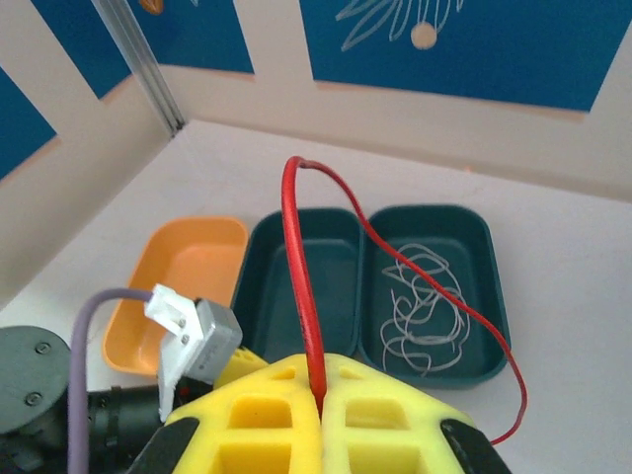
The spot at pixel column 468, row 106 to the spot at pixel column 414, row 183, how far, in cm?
approximately 14.5 cm
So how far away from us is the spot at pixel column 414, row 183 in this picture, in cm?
approximately 65.8 cm
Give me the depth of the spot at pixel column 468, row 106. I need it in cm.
approximately 58.1 cm
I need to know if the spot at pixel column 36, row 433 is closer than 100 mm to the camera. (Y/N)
N
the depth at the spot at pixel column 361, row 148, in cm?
approximately 74.2 cm
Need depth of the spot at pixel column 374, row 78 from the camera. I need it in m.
approximately 0.617 m
